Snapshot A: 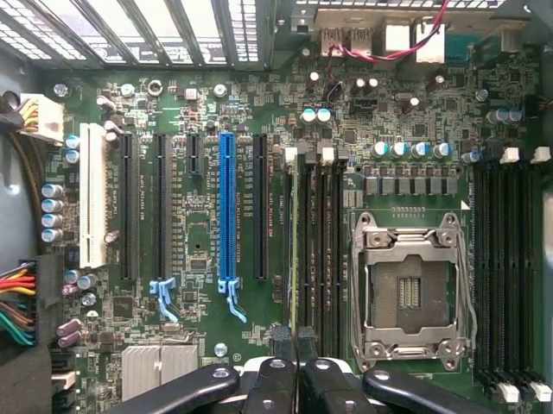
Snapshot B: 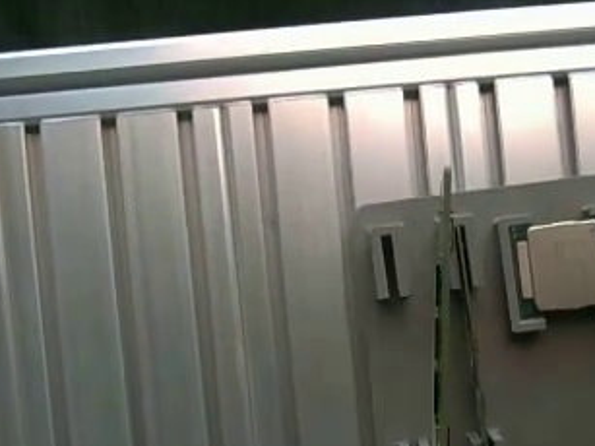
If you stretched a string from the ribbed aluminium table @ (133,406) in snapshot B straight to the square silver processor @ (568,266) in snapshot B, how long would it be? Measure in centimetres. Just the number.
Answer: 23.5
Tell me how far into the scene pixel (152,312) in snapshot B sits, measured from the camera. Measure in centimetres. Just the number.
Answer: 40.7
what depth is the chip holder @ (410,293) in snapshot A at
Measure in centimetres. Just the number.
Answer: 21.7
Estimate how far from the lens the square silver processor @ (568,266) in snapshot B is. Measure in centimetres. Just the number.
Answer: 36.8
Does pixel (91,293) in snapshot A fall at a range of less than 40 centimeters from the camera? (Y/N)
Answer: Y
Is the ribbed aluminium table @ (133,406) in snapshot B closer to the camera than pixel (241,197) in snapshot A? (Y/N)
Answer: N
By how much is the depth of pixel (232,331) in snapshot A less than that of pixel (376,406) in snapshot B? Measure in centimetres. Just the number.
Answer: 17.2
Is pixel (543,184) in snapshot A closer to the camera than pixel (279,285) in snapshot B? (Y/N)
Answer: Y
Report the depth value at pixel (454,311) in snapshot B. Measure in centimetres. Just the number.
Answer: 38.4
